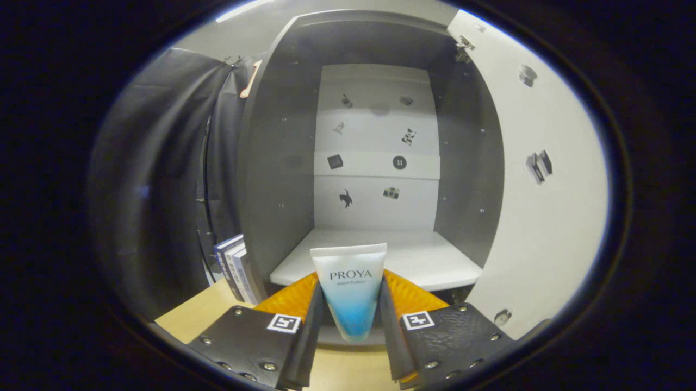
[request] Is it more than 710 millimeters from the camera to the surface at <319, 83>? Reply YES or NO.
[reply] NO
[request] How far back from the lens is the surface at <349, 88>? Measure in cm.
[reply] Approximately 43.7 centimeters.
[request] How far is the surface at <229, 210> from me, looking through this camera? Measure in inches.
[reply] The depth is 25.8 inches.
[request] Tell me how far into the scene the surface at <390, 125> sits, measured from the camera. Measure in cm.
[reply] Its depth is about 45.2 centimeters.
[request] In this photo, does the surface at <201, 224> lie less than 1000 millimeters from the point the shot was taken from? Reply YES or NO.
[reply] YES
